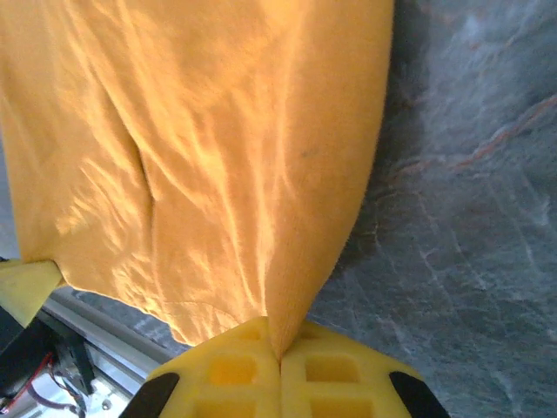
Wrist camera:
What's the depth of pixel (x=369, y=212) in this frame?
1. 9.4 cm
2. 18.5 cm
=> 1. 9.4 cm
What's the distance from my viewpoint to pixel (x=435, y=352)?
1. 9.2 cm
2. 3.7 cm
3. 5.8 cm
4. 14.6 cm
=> 1. 9.2 cm
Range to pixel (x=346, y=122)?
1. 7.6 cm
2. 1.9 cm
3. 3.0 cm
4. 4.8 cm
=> 1. 7.6 cm
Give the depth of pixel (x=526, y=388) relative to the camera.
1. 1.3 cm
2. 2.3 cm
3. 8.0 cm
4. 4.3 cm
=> 3. 8.0 cm
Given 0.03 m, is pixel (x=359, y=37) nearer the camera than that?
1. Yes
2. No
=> 2. No
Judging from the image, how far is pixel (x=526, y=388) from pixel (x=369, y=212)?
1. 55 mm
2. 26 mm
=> 1. 55 mm
